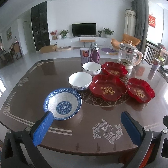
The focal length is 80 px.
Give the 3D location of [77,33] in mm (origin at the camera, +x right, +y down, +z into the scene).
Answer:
(-250, -1868, 2526)

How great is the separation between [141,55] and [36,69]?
89.4cm

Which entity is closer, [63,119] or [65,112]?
[63,119]

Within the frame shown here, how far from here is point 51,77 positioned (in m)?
0.49

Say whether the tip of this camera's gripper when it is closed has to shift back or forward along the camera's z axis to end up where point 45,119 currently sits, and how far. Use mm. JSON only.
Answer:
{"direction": "back", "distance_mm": 45}

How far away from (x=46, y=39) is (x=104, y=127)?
3.44m

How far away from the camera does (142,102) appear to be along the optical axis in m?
0.29

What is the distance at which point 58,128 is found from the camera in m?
0.25

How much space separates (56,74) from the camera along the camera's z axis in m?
0.52

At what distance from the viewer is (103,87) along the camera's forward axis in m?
0.40

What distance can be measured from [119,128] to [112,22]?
10.423 ft

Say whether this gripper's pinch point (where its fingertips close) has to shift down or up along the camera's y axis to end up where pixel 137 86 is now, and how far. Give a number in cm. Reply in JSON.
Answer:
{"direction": "up", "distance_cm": 3.3}

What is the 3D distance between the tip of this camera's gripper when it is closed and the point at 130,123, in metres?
0.07

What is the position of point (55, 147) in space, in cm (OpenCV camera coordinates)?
(-9.9, 21.2, 19.3)

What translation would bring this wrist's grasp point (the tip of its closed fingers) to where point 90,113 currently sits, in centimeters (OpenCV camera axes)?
(2.1, 7.5, 17.0)

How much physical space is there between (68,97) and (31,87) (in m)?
0.29

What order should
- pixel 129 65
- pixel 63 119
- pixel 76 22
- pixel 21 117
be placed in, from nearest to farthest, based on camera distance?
pixel 63 119, pixel 21 117, pixel 129 65, pixel 76 22

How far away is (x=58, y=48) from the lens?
8.815 ft

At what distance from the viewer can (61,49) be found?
2.52 m

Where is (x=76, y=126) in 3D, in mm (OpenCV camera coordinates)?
(-27, 152, 260)

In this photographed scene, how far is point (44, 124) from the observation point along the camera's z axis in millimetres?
78

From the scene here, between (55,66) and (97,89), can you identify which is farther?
(55,66)

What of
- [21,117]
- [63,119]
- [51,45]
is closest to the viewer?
[63,119]

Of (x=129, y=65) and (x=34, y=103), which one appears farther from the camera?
(x=129, y=65)

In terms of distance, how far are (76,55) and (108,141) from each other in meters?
2.26

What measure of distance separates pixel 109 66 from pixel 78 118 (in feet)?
1.36

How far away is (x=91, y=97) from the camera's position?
1.184 feet
